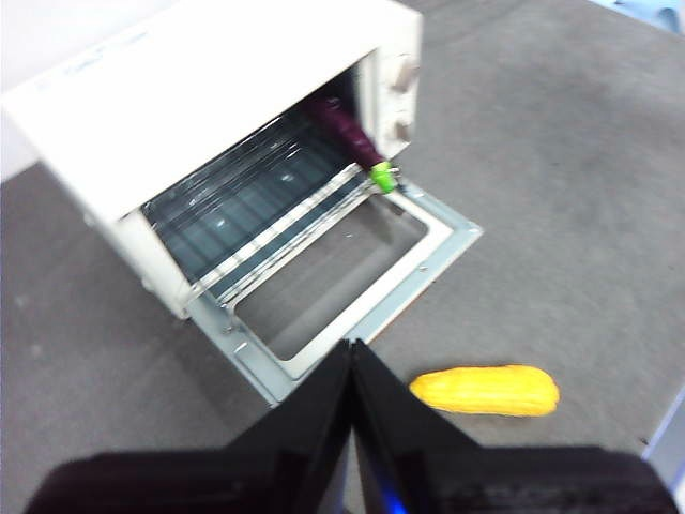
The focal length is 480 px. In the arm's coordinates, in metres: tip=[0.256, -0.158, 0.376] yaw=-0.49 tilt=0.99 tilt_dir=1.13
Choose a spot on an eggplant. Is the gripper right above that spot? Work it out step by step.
Eggplant: pixel (345, 129)
Where the gripper would land: below the image
Offset right in the image ≈ -0.021 m
Offset up in the image ≈ 0.369 m
Image right, in the arm's axes = (cos(yaw), sin(yaw)) = (cos(-0.49), sin(-0.49)) = (0.882, -0.471)
Image up, in the arm's axes = (-sin(yaw), cos(yaw)) = (0.471, 0.882)
Move = offset right * image right + offset up * image up = -0.021 * (0.882, -0.471) + 0.369 * (0.471, 0.882) = (0.155, 0.335) m
New position = tip + move = (0.256, -0.158) + (0.155, 0.335) = (0.411, 0.177) m
Length of the move = sqrt(0.155^2 + 0.335^2) = 0.369 m
Lined up (within 0.02 m)? 0.369 >= 0.02, so no
